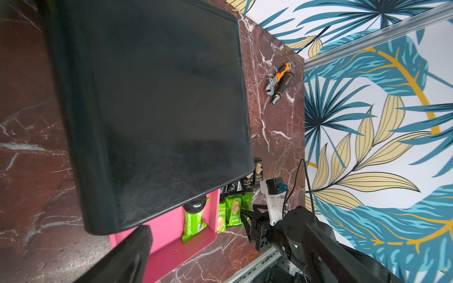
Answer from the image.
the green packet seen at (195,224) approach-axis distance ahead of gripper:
14 cm
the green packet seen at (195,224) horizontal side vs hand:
left
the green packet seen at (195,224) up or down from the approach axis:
down
